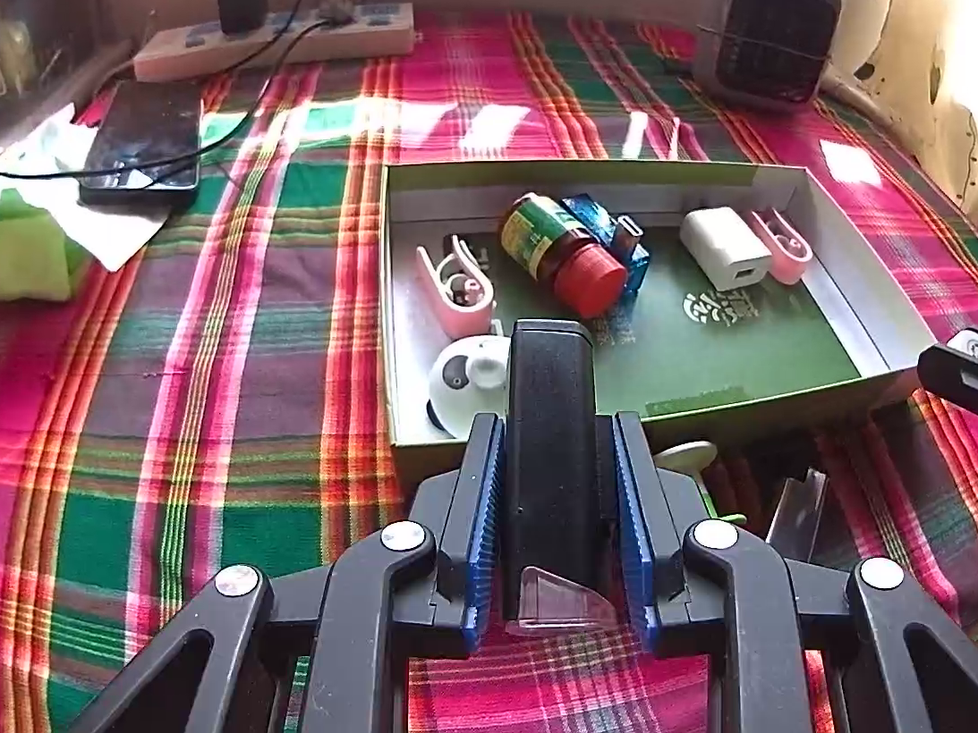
<question>To centre the phone by extending the frame, which side should I extend, left or right?</question>
<answer>Left.</answer>
<question>If the picture loses rows of pixels from its top, does the phone outlast the white charger?</question>
<answer>No.</answer>
<question>To grab the white charger from the side while staying clear of the phone, approach from its right or left side, camera's view?</question>
<answer>Right.</answer>
<question>Suppose someone pokes the white charger so it slides left in the picture; does it go away from the centre or toward the centre of the frame?</question>
<answer>Toward the centre.</answer>
